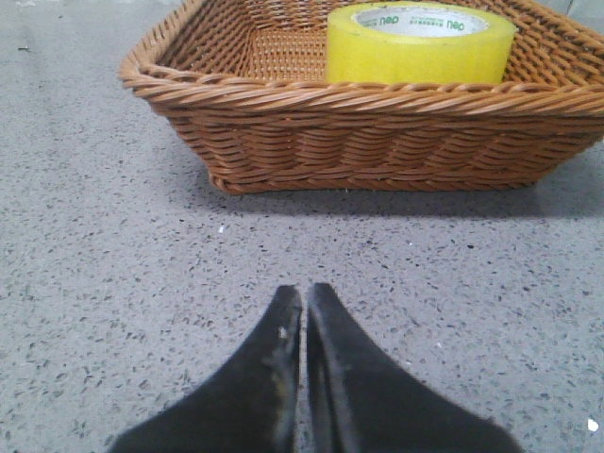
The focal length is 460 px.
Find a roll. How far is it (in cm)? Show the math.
Location: (422, 45)
Opposite edges: (327, 42), (511, 42)
Size in the image = 511 - 327 = 184 px
Physical size: about 10.3 cm
Distance from the camera = focal length * physical size / size in the image = 460 * 10.3 / 184 = 25.8 cm
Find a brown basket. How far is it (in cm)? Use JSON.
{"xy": [359, 142], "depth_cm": 20.6}
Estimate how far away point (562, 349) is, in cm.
16.6
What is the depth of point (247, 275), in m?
0.194
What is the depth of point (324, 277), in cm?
19.3
